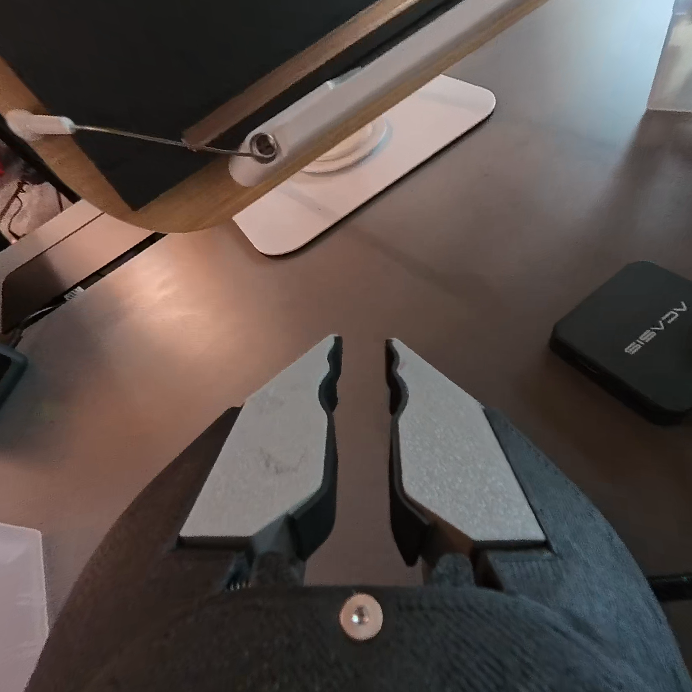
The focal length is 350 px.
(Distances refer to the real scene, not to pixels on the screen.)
the spot at pixel 431,488 → the spot at pixel 261,250 length ... 24.6cm.
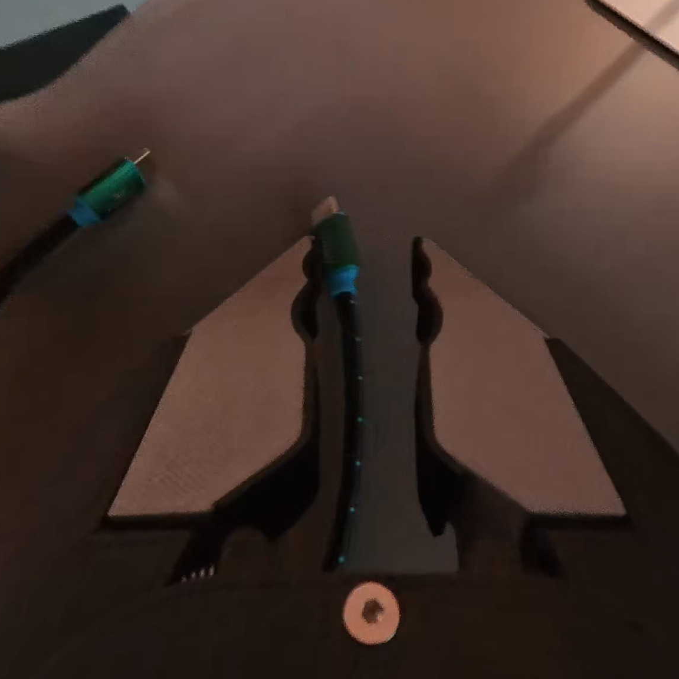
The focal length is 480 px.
the spot at pixel 617,418 → the spot at pixel 174,665 length ... 6.9cm.
